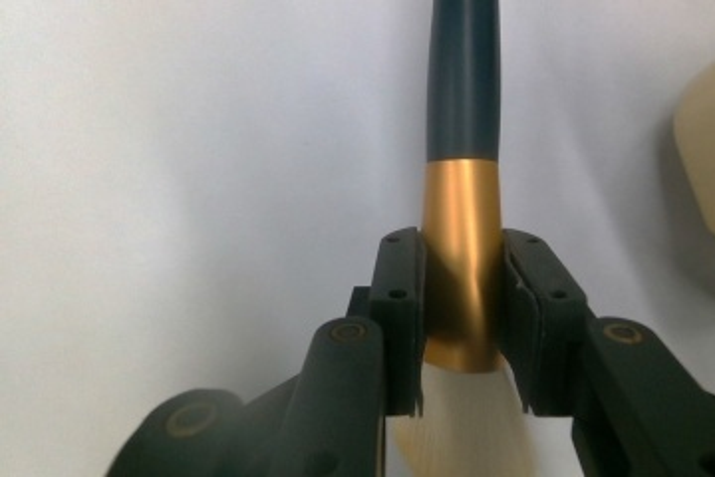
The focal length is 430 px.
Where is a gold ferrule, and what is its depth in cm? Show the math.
Pixel: (459, 227)
Edges: (461, 159), (461, 370)
Apparent span = 370 - 159 = 211 px
Physical span ≈ 4.2 cm
Distance = focal length × physical span / apparent span = 430 × 4.2 / 211 = 8.6 cm
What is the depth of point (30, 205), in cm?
14.7
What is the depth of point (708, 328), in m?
0.134
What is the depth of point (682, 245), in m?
0.136
